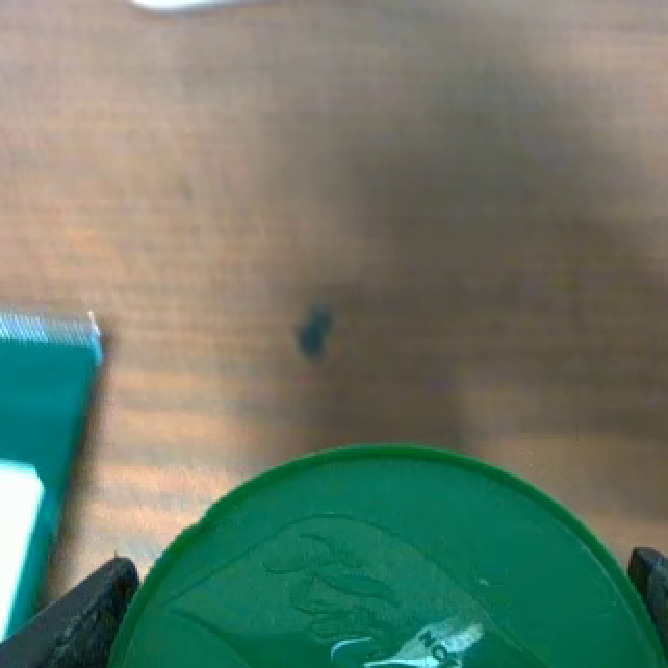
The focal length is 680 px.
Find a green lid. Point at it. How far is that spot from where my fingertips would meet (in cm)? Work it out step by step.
Where the fingertips would meet: pixel (373, 619), depth ≈ 9.5 cm
Green lid: pixel (388, 604), depth ≈ 8.0 cm
Ahead = object depth - fingertip depth = 8.0 - 9.5 = -1.5 cm
Right of the fingertips ≈ 0.2 cm
Down from the fingertips ≈ -0.7 cm
Straight-line distance = √(ahead² + right² + down²) = √((-1.5)² + 0.2² + (-0.7)²) = 1.7 cm
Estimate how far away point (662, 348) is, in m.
0.21
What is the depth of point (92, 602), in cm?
7.4
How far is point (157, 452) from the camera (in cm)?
20.0
